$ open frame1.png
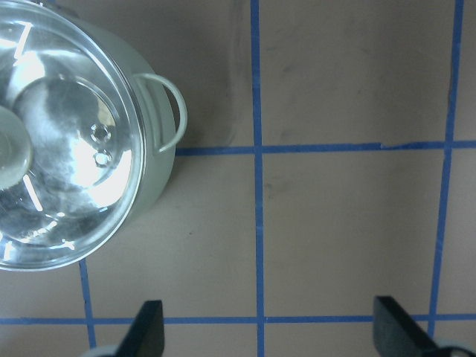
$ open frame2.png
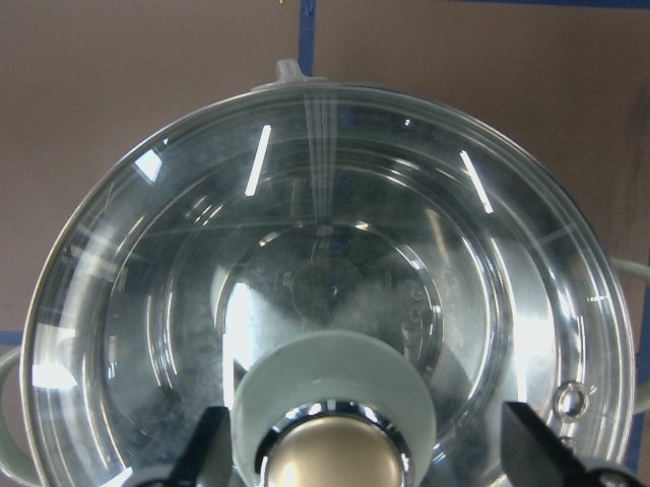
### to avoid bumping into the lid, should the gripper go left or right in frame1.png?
Right.

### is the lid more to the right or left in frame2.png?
Right.

